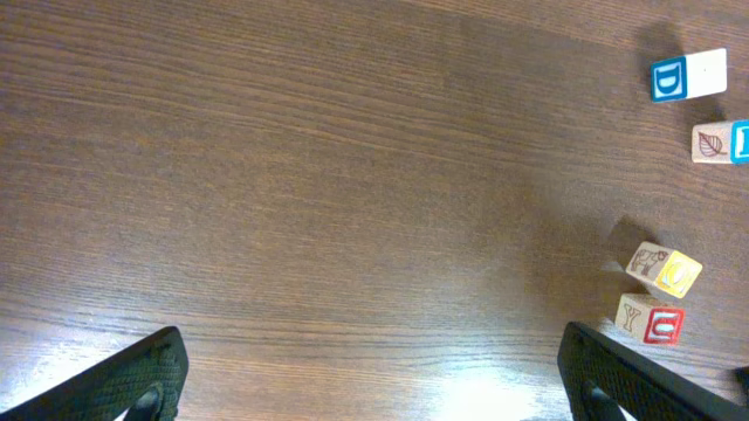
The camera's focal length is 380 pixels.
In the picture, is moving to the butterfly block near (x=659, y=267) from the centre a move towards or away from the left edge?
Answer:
away from
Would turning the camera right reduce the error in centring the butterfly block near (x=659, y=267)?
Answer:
yes
